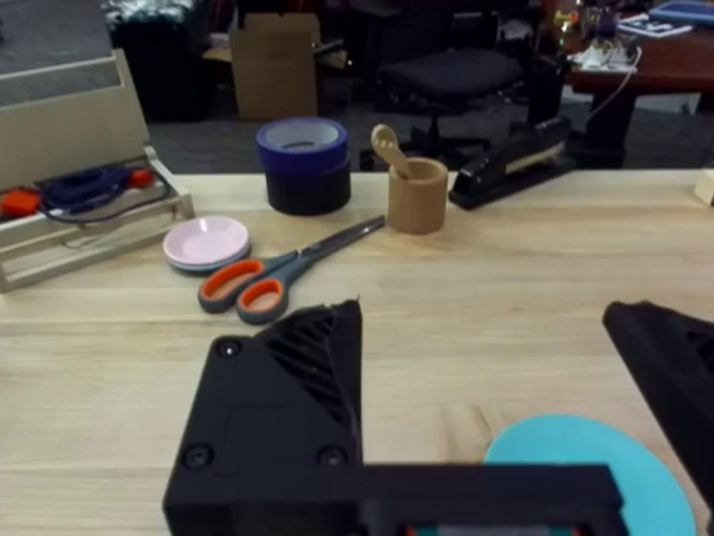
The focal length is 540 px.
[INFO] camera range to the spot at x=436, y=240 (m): 0.542
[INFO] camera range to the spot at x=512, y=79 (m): 2.099
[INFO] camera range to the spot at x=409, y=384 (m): 0.388
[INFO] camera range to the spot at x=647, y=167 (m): 2.391
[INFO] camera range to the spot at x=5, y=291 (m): 0.480
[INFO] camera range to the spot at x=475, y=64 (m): 2.131
